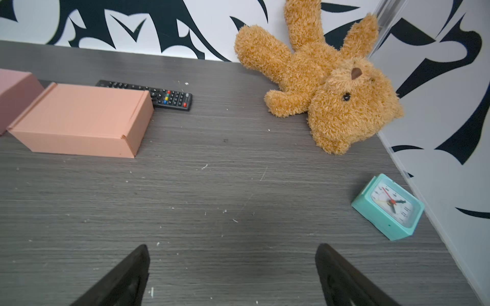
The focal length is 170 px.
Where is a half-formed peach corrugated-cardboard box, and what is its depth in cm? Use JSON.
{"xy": [80, 120], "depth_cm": 24.9}
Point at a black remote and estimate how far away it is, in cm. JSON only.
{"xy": [169, 99], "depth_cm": 33.0}
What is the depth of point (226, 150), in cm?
28.9
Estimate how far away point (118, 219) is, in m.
0.215
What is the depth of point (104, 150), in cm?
25.6
